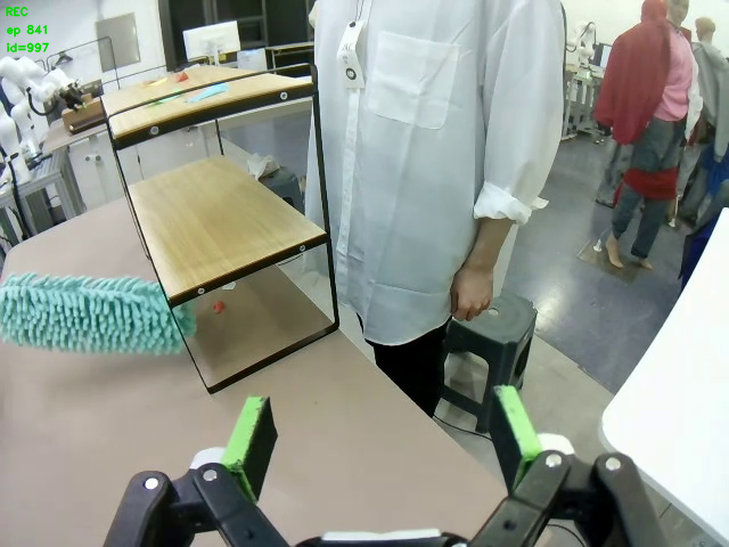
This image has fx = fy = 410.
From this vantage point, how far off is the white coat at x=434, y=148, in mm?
561 millimetres
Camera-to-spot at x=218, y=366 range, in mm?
540 millimetres
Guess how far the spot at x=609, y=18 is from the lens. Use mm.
3142 millimetres
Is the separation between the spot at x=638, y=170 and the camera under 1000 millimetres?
No
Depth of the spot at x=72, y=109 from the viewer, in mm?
1819 millimetres
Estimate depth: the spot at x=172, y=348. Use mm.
514 millimetres
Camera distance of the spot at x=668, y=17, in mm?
1318 millimetres
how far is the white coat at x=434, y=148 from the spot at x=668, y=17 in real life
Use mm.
1947 millimetres
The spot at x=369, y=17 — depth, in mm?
537 millimetres
